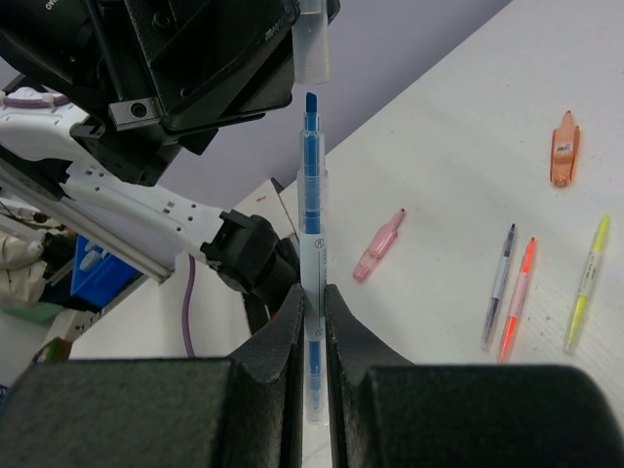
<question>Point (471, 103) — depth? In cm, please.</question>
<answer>57.4 cm.</answer>
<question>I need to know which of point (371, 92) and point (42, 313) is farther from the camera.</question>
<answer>Point (42, 313).</answer>
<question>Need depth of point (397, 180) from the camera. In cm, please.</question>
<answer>57.2 cm.</answer>
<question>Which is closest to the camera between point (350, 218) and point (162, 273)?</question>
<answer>Point (350, 218).</answer>
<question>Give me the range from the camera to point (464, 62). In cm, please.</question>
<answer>64.2 cm.</answer>
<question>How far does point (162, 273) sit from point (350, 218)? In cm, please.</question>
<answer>44.1 cm.</answer>
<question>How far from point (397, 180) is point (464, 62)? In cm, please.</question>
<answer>25.8 cm.</answer>
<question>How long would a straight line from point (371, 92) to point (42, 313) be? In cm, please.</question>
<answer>275.7 cm.</answer>
